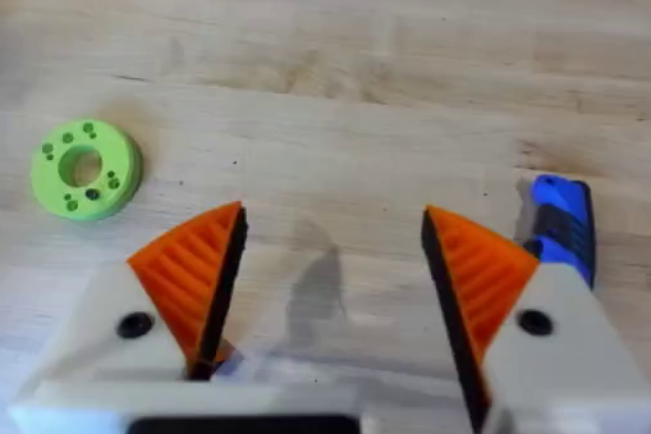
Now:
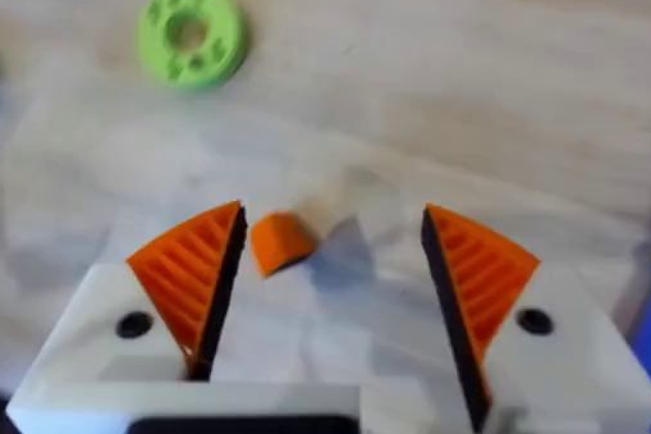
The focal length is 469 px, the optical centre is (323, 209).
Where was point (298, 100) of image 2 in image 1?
[195, 213]
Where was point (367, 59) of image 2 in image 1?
[252, 169]
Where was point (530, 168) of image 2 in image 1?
[405, 240]
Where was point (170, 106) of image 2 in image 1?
[70, 237]
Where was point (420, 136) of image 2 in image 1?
[309, 227]
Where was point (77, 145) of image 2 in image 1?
out of view
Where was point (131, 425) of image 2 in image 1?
on the gripper
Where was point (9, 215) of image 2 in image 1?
out of view
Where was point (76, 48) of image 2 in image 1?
out of view
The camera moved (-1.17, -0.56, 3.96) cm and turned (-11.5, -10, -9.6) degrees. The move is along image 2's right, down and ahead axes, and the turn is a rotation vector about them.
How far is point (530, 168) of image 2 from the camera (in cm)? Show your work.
Same point in image 1: (405, 240)
Lens distortion: small
Without the rotation = (405, 240) rotated by (11.5, 10, 9.6) degrees = (495, 166)
Disparity in x = 495 − 530 = -35 px
Pixels from centre = 495 − 323 = 172 px
Depth = (focal length × move right − pixels from centre × move ahead) / disparity = (469 × (-1.17) − 172 × 3.96) / (-35) = (-548.73 − 681.12) / (-35) = -1229.85 / (-35) = 35.1 cm
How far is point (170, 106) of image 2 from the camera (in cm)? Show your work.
Same point in image 1: (70, 237)
Lens distortion: small
Without the rotation = (70, 237) rotated by (11.5, 10, 9.6) degrees = (171, 110)
Disparity in y = 110 − 106 = 4 px, too small to triangulate
Depth by eye ≈ 39.9 cm
